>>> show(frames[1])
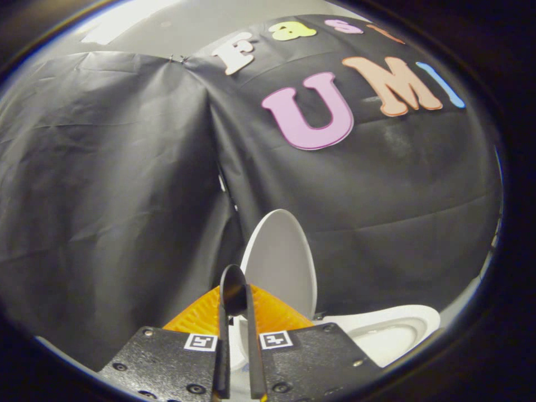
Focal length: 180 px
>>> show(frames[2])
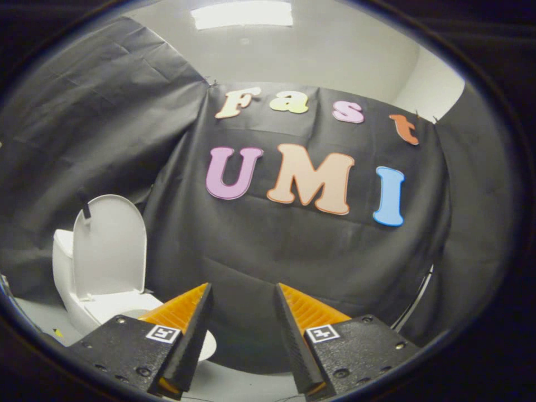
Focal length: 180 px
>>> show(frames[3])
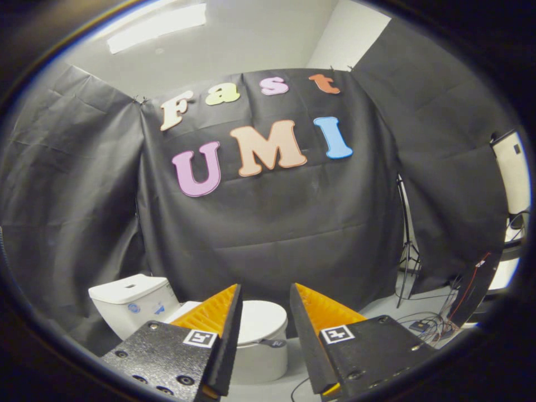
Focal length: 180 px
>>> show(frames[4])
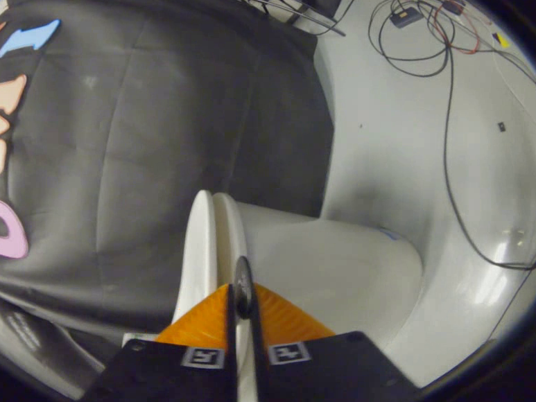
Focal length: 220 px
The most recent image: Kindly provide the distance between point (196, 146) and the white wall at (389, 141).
around 41.6 centimetres
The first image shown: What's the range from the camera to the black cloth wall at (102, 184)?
around 34.1 centimetres
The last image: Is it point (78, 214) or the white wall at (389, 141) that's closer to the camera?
the white wall at (389, 141)
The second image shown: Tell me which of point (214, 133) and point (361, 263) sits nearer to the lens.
point (361, 263)
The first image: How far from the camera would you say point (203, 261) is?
around 48.7 centimetres
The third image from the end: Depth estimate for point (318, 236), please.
around 66.1 centimetres
